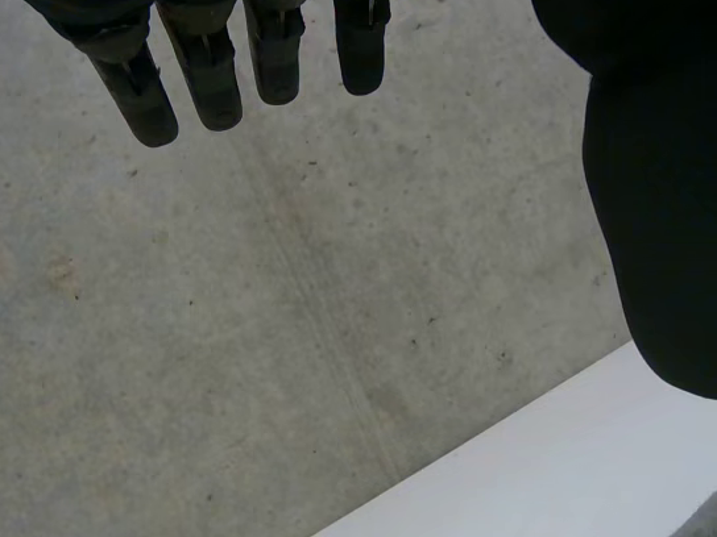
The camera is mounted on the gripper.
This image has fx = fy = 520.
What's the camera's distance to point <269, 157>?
67.8 centimeters
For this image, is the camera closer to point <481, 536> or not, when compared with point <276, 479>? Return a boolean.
true
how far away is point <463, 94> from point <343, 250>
30.5 centimeters
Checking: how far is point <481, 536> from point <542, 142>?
57.0 centimeters
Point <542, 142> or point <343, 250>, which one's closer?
point <343, 250>
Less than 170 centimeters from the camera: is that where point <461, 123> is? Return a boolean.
true
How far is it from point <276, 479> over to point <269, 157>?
40.3 centimeters
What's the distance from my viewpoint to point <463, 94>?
76.7 centimeters
